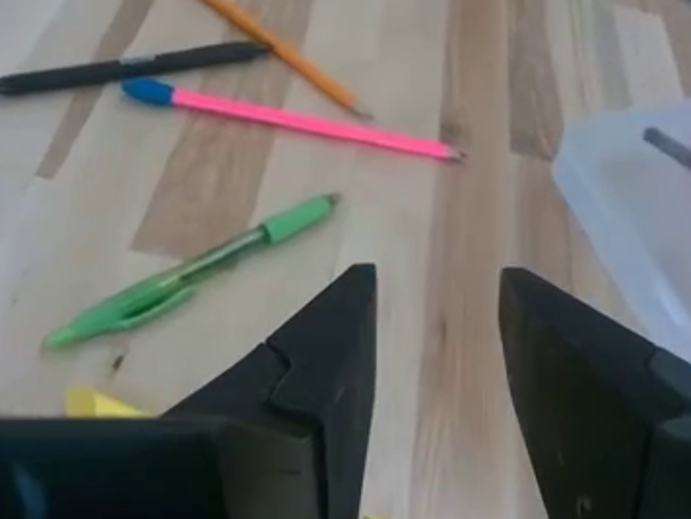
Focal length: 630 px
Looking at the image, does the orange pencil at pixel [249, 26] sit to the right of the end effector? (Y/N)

N

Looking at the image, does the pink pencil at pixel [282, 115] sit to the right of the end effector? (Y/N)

N

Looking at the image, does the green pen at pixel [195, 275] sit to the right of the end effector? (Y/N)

N

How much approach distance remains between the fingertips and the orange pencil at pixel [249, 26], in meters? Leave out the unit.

0.282

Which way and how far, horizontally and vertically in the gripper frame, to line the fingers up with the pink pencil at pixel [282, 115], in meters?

left 0.062; down 0.029

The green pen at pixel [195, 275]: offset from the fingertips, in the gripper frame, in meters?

left 0.089; down 0.076; forward 0.142

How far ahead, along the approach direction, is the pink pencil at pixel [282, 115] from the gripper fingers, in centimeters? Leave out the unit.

22.9

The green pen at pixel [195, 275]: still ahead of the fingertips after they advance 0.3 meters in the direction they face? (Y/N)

N

